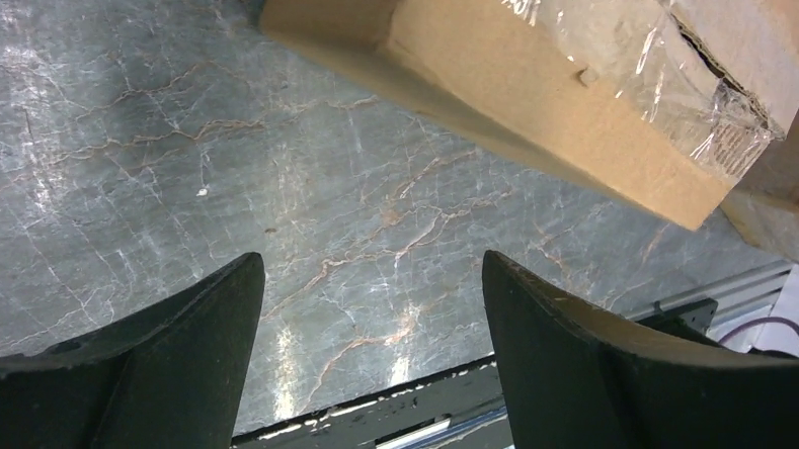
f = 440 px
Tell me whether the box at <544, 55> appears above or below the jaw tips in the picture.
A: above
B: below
A

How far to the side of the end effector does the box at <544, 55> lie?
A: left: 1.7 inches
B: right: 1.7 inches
B

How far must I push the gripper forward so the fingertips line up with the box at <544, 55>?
0.7 inches

